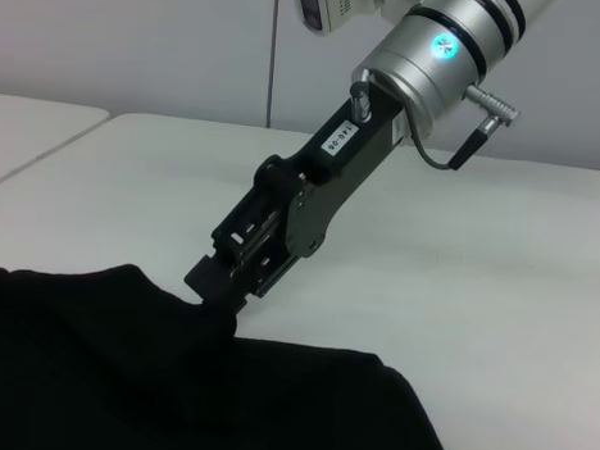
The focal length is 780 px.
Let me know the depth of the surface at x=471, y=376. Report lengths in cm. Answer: about 41.7 cm
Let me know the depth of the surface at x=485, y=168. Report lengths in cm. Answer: about 73.9 cm
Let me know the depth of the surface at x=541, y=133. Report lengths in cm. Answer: about 77.7 cm
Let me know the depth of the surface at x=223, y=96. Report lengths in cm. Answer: about 82.2 cm
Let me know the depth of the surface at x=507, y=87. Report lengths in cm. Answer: about 76.6 cm
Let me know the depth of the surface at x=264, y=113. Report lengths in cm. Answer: about 82.0 cm
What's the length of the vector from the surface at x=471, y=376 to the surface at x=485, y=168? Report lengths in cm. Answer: about 35.8 cm
